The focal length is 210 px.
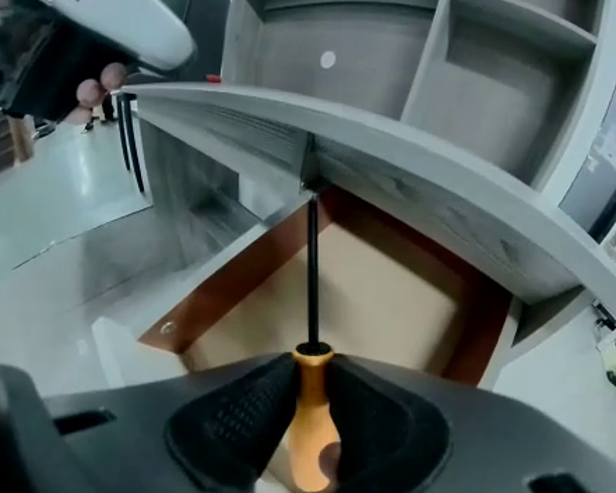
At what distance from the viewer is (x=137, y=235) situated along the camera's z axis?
2.270 ft

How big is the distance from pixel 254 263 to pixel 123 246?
0.845 metres

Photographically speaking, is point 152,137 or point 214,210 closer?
point 152,137

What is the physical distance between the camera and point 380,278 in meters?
0.192

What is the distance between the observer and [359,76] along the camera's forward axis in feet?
1.442

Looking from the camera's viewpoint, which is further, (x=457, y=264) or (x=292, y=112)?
(x=457, y=264)

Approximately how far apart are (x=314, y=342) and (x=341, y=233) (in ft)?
0.462

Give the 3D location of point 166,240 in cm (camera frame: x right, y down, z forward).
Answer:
(-56.3, -2.6, 75.6)

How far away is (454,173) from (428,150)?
0.043 feet

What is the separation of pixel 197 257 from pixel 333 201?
0.893 m

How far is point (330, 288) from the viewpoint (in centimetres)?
19.0

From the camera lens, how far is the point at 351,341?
0.162 m

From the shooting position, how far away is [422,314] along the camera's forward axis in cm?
16.8

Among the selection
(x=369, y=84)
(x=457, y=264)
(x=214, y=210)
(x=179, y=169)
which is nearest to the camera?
(x=457, y=264)

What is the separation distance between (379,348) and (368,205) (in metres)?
0.151

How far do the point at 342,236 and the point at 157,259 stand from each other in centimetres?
91.0

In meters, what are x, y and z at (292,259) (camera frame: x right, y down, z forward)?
(-0.016, 0.013, 0.210)

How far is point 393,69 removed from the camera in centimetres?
38.4

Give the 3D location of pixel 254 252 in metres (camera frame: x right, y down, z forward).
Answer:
(-0.042, 0.004, 0.164)

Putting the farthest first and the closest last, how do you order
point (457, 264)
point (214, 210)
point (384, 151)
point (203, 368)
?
point (214, 210)
point (457, 264)
point (203, 368)
point (384, 151)

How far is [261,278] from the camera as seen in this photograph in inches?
7.57

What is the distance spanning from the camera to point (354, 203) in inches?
9.46

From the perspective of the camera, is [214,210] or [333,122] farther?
[214,210]
